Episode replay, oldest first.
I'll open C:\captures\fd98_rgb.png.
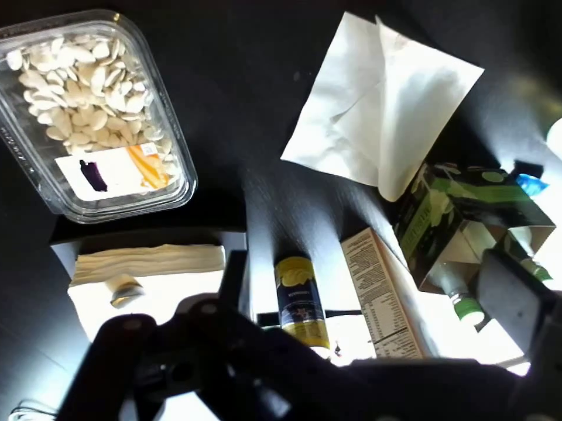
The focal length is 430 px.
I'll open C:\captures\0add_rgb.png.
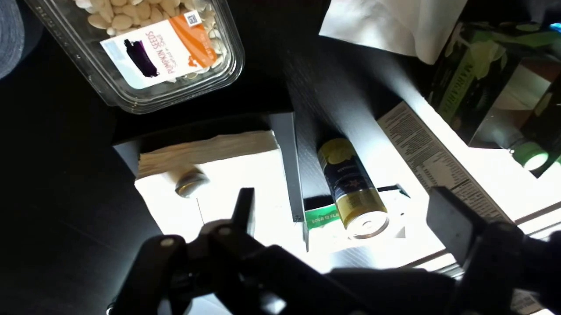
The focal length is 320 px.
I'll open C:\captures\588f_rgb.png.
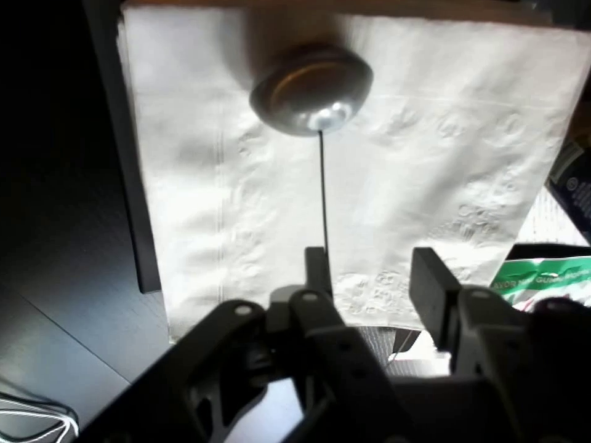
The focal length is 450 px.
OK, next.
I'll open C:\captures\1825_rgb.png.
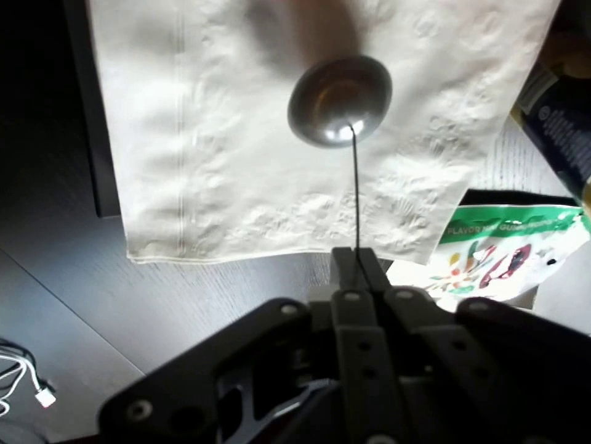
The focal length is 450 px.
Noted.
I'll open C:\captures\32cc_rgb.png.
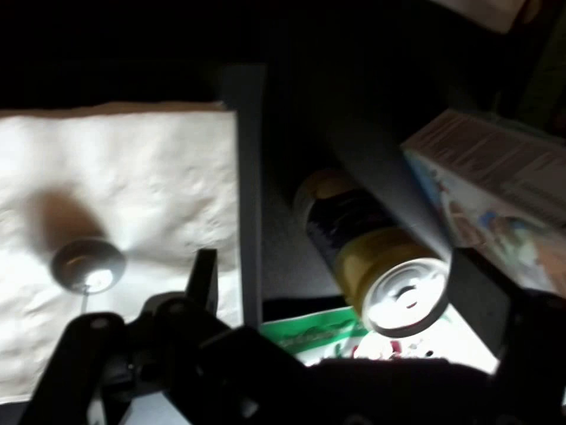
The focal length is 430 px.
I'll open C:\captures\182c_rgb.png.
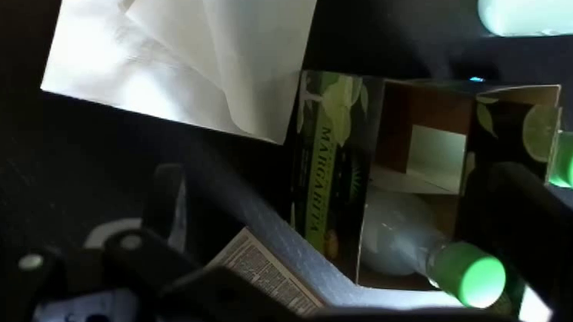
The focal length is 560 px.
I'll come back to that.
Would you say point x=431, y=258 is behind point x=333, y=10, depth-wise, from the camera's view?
no
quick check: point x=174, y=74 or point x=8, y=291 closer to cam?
point x=8, y=291
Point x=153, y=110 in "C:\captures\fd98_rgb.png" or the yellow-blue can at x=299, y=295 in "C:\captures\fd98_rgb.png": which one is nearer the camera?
point x=153, y=110 in "C:\captures\fd98_rgb.png"
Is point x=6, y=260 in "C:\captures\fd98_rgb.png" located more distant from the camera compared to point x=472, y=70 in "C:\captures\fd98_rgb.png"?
yes
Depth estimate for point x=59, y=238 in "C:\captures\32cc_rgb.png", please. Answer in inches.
9.1 in
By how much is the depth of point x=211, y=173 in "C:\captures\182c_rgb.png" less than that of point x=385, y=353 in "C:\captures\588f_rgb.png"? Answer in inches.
3.0 in
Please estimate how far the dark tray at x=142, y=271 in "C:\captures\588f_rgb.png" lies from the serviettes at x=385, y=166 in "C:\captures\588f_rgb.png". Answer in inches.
6.3 in
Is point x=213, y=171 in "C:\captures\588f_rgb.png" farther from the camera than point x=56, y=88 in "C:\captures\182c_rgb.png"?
no
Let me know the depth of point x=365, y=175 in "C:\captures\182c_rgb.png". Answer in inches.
11.7 in
